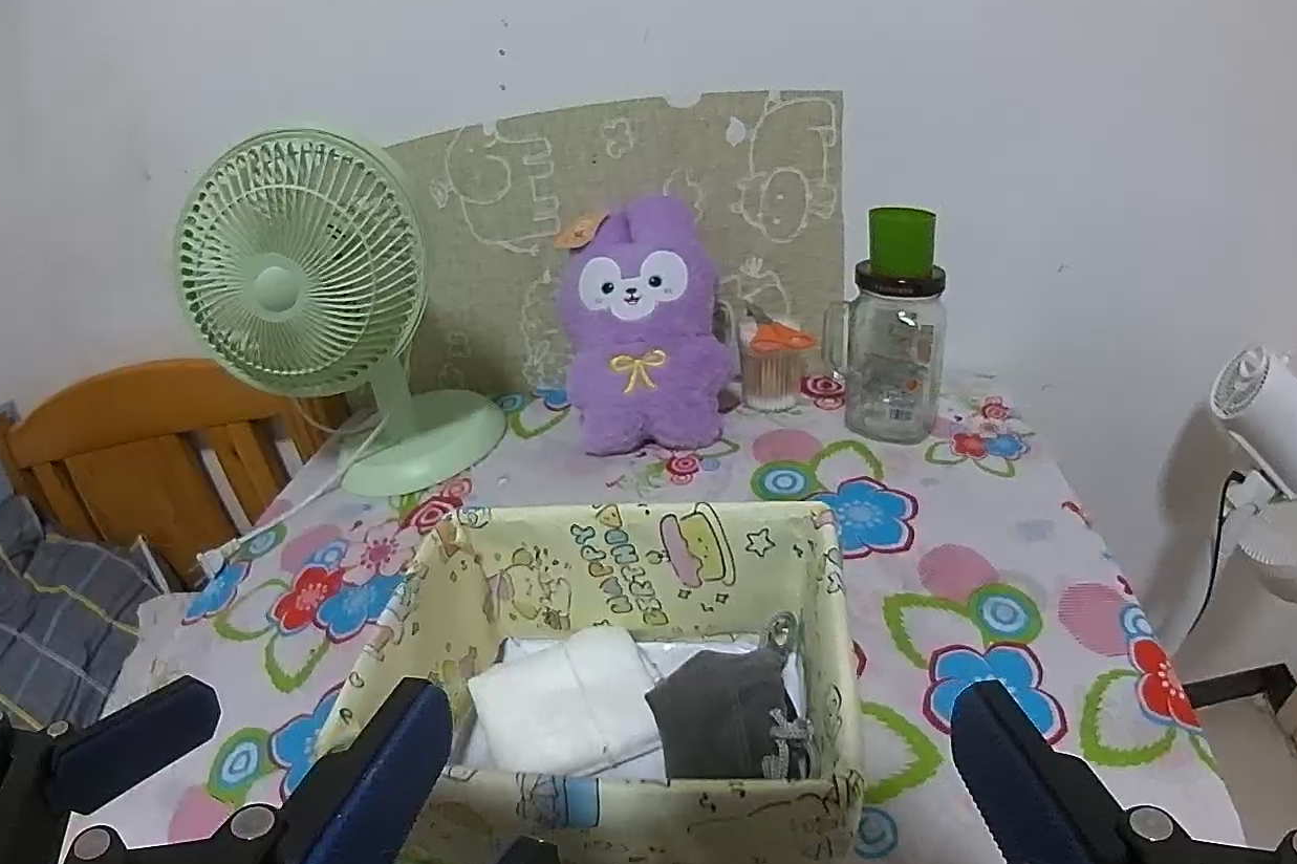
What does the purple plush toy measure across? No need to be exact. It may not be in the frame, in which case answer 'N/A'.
roughly 0.12m
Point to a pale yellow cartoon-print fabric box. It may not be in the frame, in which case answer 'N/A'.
(643, 822)
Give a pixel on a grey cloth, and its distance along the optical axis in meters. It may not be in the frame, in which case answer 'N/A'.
(721, 717), 0.26m
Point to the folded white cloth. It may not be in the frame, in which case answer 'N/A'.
(564, 707)
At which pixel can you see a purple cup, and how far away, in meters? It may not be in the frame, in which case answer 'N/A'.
N/A
